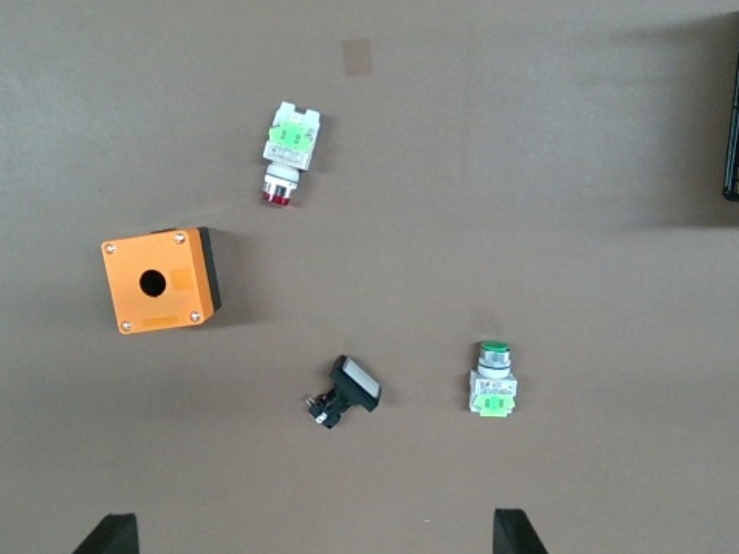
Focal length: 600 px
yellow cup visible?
no
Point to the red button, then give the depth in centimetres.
(290,149), 50.0 centimeters
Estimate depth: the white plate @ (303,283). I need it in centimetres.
I can't see the white plate here.
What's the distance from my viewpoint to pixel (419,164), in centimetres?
roughly 52.9 centimeters
